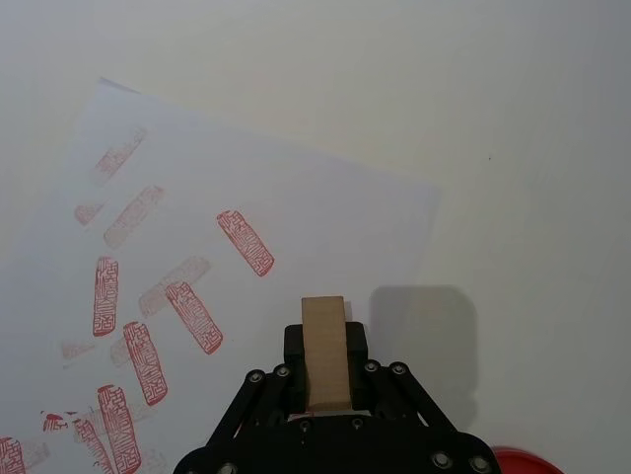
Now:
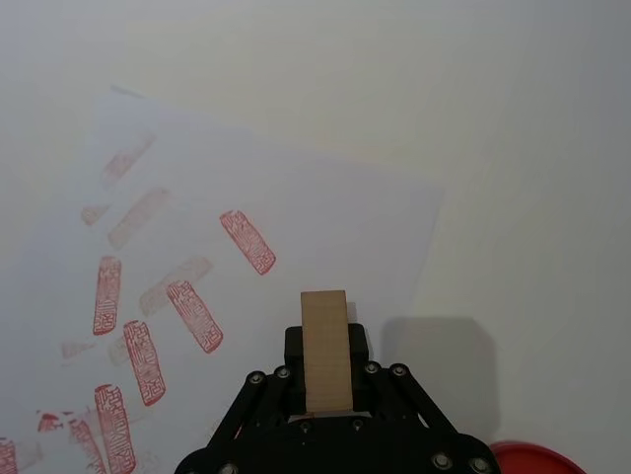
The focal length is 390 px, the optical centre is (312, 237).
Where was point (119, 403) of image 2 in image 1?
[122, 403]
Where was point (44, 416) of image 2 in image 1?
[48, 416]
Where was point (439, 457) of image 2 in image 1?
on the gripper
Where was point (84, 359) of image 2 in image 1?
[85, 361]
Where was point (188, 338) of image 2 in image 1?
[188, 339]
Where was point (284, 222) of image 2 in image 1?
[281, 222]
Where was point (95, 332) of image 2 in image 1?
[94, 333]
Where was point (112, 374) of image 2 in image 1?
[114, 375]
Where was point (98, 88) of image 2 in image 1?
[85, 78]
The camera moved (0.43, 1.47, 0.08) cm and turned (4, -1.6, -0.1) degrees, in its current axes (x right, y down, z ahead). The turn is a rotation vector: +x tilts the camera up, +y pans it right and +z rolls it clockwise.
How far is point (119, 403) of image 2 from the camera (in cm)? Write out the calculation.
In image 1: (122, 403)
Lens distortion: small
With the camera's turn undone = (122, 403) rotated by (-4, 1.6, 0.1) degrees = (129, 433)
Shift in y = 433 - 403 = 30 px
Pixels from centre = 433 - 237 = 196 px
Depth = (focal length * move down - pixels from centre * move ahead) / shift = (390 * 1.47 - 196 * 0.08) / 30 = (573.3 - 15.68) / 30 = 557.62 / 30 = 18.6 cm
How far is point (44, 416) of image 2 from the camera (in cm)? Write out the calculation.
In image 1: (48, 416)
Lens distortion: small
With the camera's turn undone = (48, 416) rotated by (-4, 1.6, 0.1) degrees = (54, 446)
Shift in y = 446 - 416 = 30 px
Pixels from centre = 446 - 237 = 209 px
Depth = (focal length * move down - pixels from centre * move ahead) / shift = (390 * 1.47 - 209 * 0.08) / 30 = (573.3 - 16.72) / 30 = 556.58 / 30 = 18.6 cm
